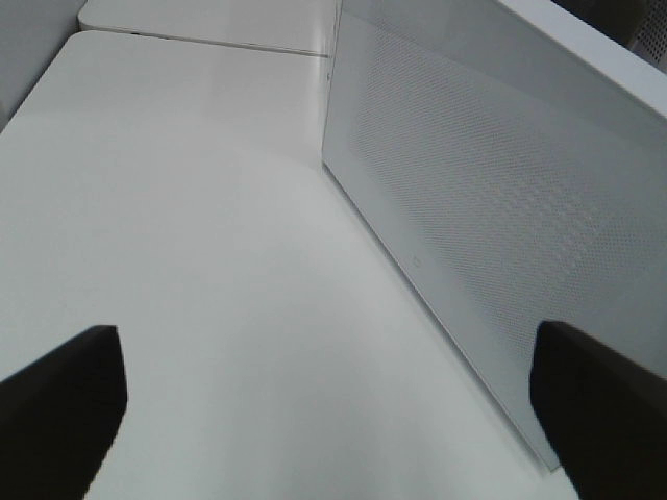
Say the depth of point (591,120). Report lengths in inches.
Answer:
About 9.7 in
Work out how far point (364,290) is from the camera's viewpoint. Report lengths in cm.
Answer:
About 43.3 cm
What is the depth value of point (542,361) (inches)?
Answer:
About 4.6 in
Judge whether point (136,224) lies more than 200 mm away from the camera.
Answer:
Yes
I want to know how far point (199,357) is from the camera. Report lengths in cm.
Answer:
About 37.8 cm
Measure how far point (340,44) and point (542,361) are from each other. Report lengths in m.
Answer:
About 0.367 m
